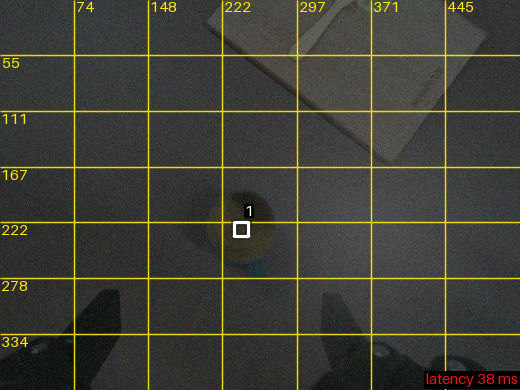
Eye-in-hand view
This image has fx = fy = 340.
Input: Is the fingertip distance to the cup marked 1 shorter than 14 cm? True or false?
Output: False
